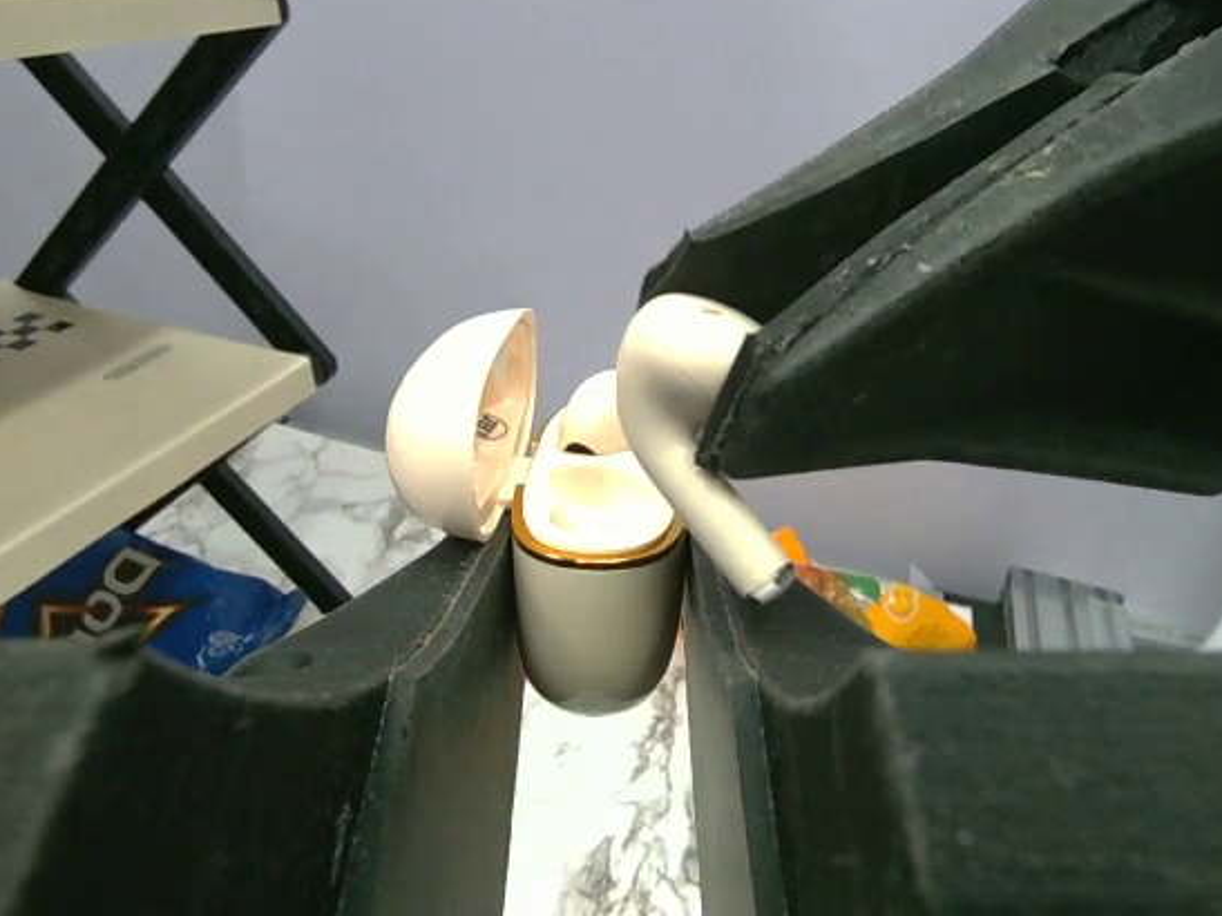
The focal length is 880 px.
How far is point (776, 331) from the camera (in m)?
0.083
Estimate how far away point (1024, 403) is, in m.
0.098
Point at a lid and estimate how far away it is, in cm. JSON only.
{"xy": [463, 407], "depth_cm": 10.2}
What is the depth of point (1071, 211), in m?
0.080
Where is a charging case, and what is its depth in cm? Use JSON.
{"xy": [597, 537], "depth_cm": 10.5}
